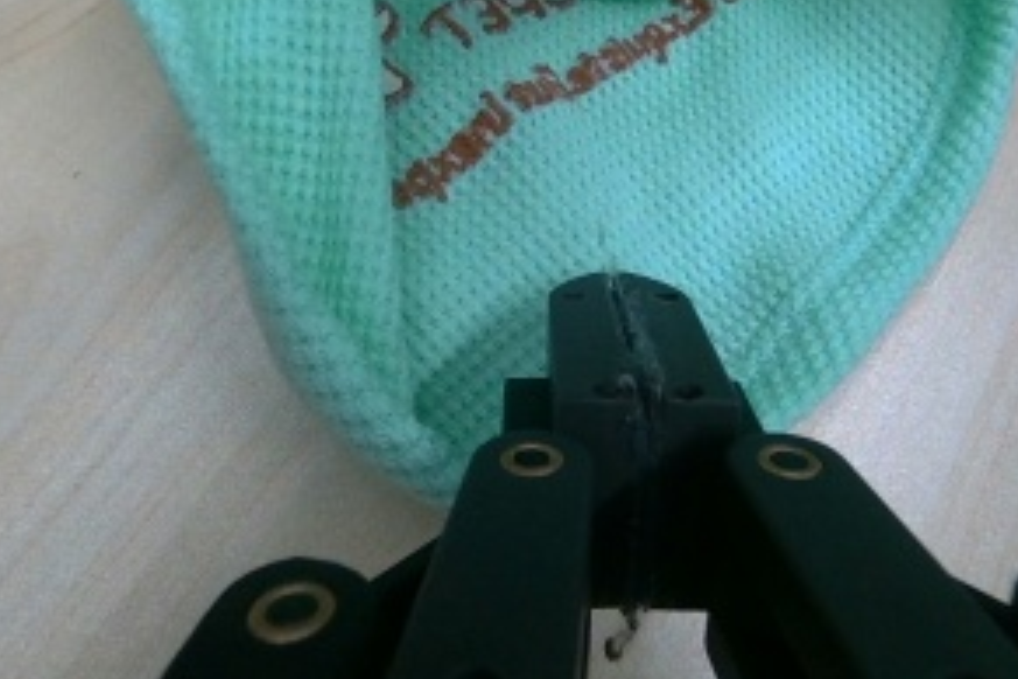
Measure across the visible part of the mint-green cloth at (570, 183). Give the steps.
True size: about 10.5 cm
Edge pixels: (218, 183), (977, 183)
Size in the image = 977 - 218 = 759 px
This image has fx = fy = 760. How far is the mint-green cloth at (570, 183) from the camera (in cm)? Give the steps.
Distance = focal length * true size / size in the image = 760 * 10.5 / 759 = 10.5 cm
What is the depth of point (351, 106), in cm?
9.5
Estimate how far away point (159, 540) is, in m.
0.10
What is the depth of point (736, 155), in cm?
10.7
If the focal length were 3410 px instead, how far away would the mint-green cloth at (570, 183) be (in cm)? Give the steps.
Distance = focal length * true size / size in the image = 3410 * 10.5 / 759 = 47.2 cm
